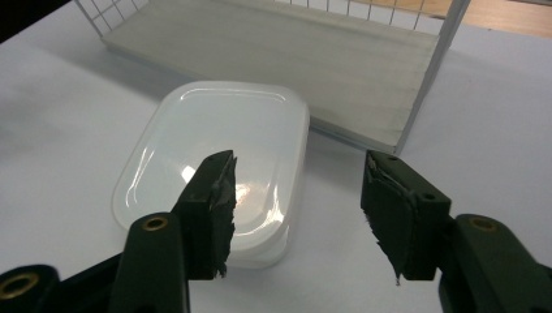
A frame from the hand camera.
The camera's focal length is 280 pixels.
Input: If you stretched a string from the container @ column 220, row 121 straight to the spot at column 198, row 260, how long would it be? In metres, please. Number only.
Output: 0.135
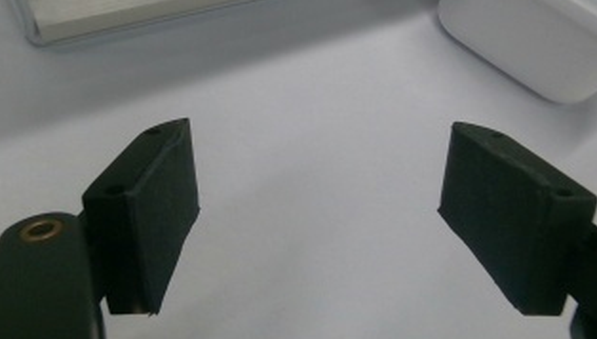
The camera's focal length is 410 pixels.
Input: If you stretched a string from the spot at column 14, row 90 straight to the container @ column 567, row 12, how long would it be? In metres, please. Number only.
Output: 0.283
